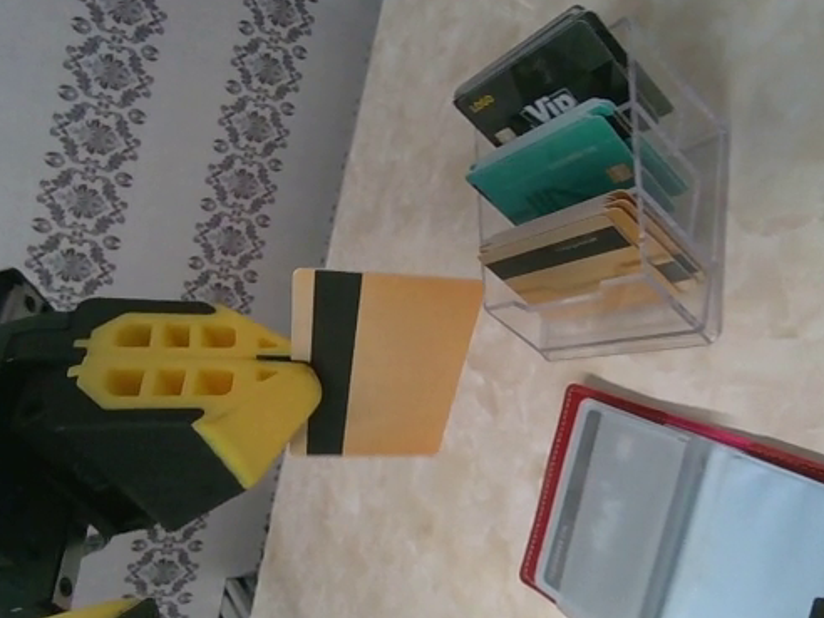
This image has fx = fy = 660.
Input: Hey, how wide's the tan card? Use a full sentence.
Output: In reality, the tan card is 4.8 cm wide.
Input: what depth is the tan card at
Use a full sentence.
Output: The range from the camera to the tan card is 20.6 cm.
